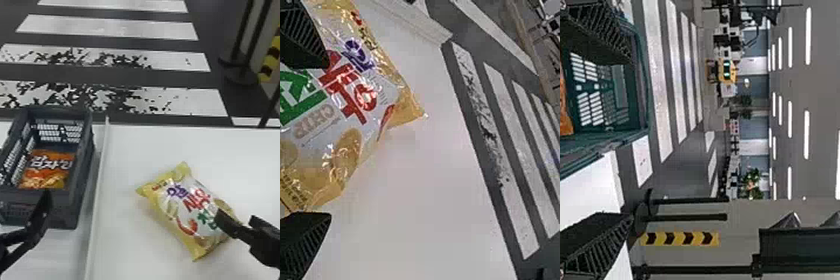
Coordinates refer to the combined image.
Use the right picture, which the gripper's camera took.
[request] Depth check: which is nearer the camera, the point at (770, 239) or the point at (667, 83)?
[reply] The point at (770, 239).
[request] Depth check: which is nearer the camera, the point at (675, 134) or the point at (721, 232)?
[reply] The point at (721, 232).
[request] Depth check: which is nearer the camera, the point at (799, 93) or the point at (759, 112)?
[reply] The point at (799, 93).
